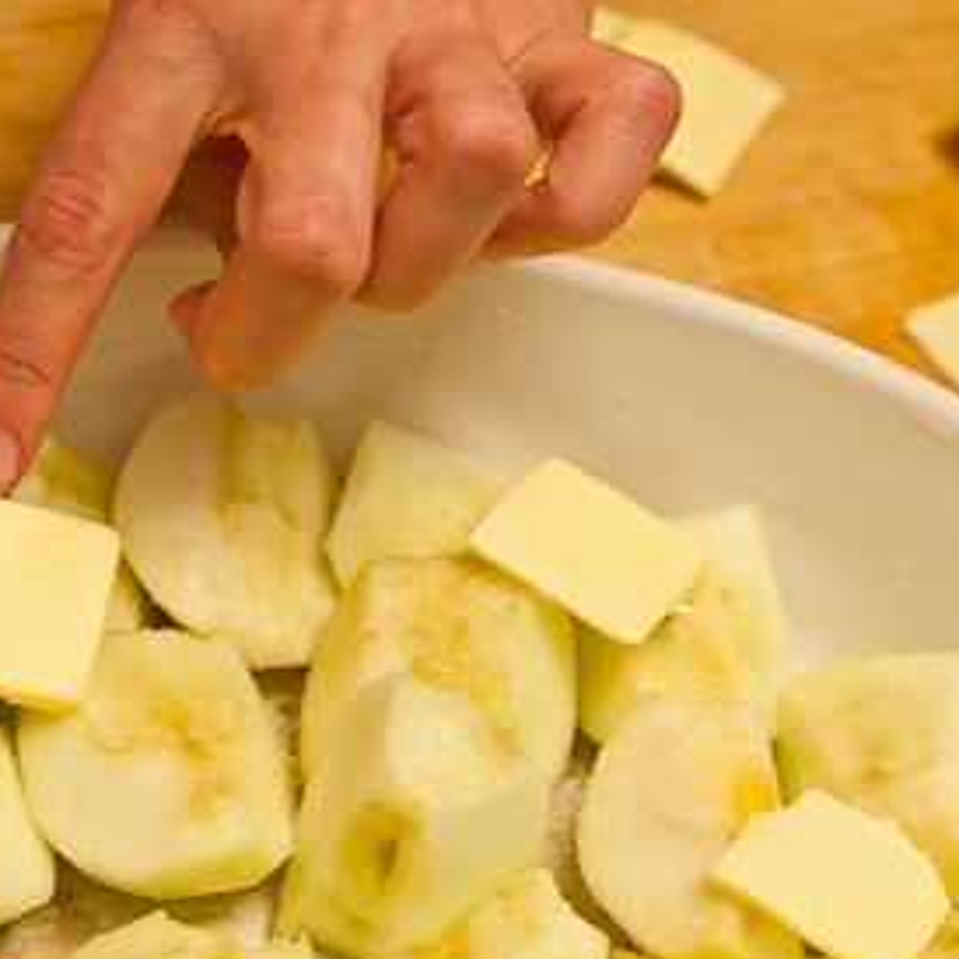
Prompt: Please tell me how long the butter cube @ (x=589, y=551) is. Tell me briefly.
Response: Taking its longest dimension, the butter cube @ (x=589, y=551) measures about 0.036m.

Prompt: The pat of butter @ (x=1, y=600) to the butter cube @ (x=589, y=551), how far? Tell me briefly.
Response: Between the pat of butter @ (x=1, y=600) and the butter cube @ (x=589, y=551), the distance is 0.103m.

